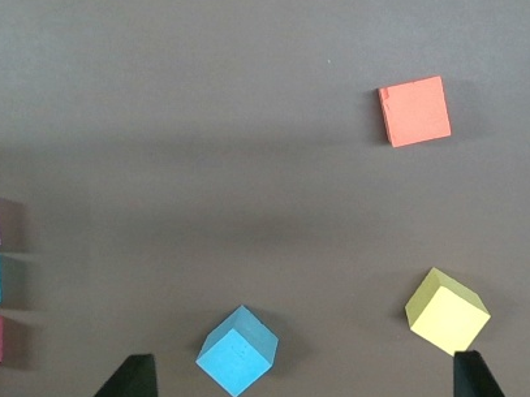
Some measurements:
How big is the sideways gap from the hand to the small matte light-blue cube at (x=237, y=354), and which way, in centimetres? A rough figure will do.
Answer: 10 to the left
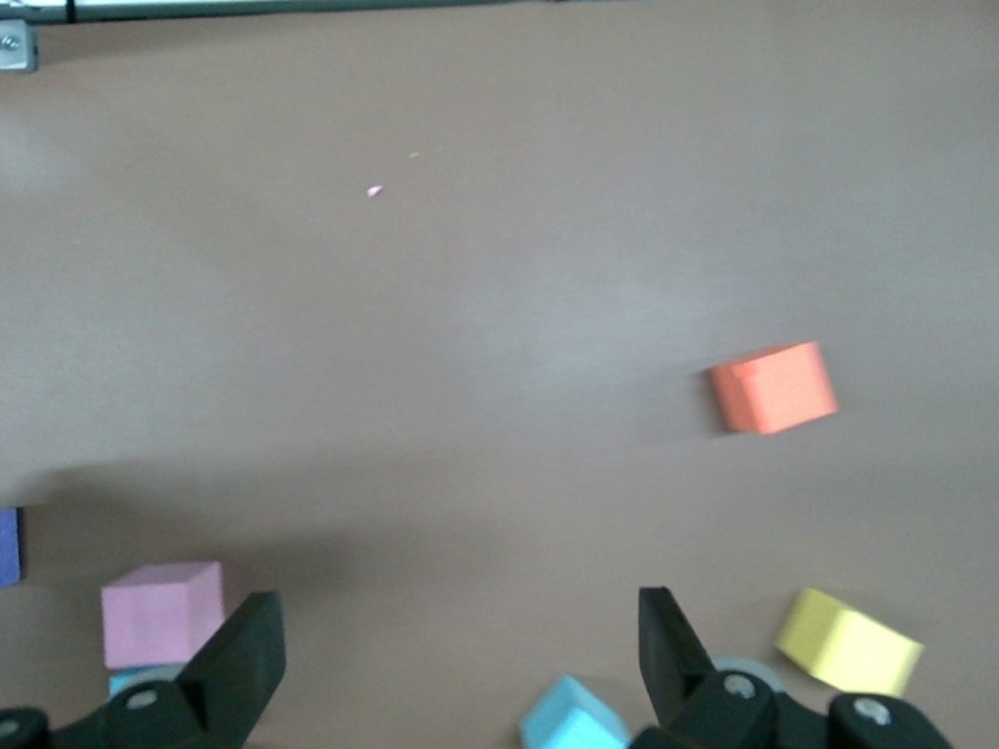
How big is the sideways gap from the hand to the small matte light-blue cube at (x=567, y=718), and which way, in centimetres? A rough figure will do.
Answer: 6 to the right
